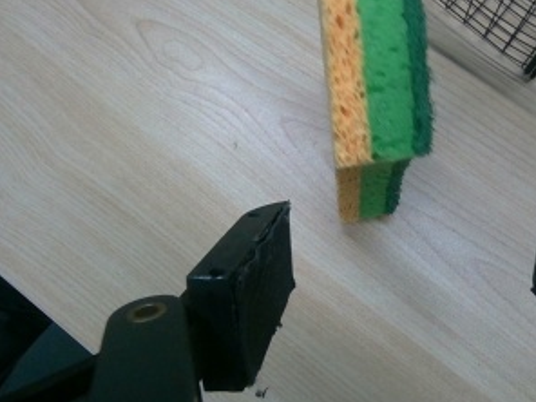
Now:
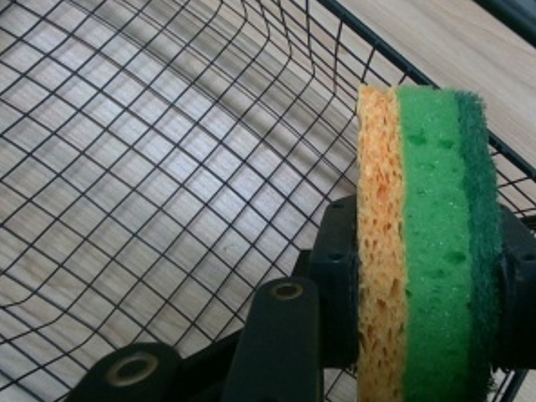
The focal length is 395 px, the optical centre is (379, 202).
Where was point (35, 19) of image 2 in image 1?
out of view
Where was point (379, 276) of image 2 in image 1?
moved
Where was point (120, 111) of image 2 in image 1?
out of view
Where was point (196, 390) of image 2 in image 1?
on the gripper
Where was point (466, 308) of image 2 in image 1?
moved
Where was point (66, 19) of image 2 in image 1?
out of view
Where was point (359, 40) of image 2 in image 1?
out of view
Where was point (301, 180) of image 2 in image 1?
out of view
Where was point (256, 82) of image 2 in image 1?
out of view
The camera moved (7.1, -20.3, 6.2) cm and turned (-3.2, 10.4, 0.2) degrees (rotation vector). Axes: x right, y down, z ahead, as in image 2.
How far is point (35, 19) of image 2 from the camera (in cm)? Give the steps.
Same point in image 1: out of view, so can't triangulate
Depth by eye ≈ 16.8 cm
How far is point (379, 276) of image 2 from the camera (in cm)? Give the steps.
Same point in image 1: it moved, so can't triangulate
Depth by eye ≈ 7.5 cm
